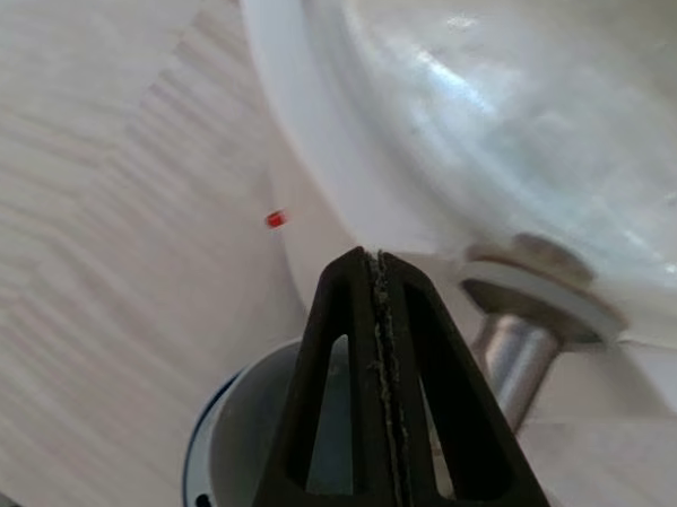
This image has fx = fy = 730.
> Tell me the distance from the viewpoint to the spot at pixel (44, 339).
14.7 inches.
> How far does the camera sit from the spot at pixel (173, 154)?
15.6 inches.
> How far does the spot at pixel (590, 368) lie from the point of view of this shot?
6.1 inches.
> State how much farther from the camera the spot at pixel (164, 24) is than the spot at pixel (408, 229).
10.7 inches.
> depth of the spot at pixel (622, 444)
14.2 inches.
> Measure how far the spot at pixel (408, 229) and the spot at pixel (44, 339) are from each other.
11.4 inches.
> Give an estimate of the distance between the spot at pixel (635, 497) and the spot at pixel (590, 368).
9.5 inches.
